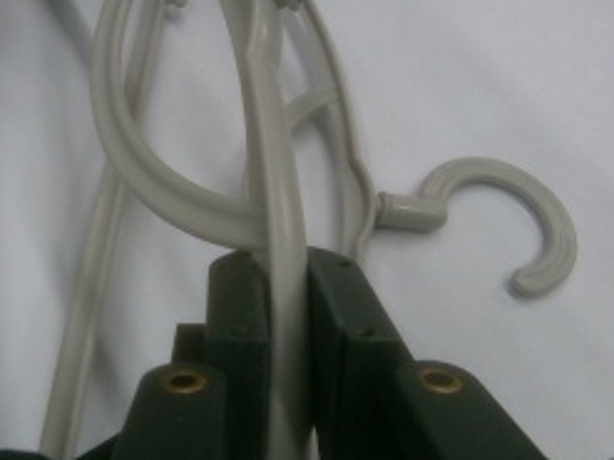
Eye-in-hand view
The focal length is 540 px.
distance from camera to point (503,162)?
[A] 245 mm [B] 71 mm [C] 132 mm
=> A
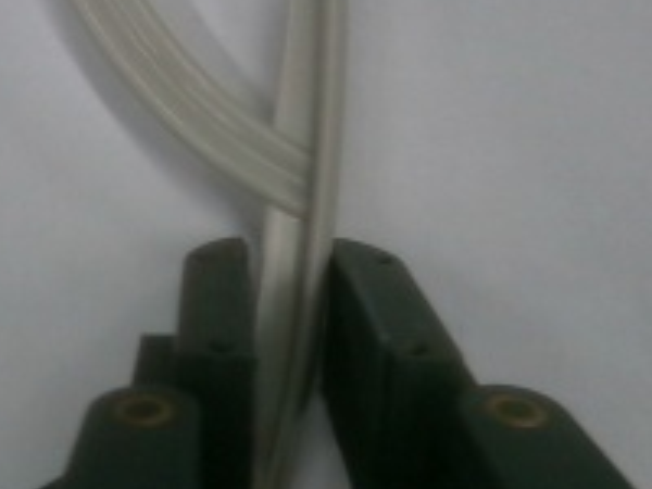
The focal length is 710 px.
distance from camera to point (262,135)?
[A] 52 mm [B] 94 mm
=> B
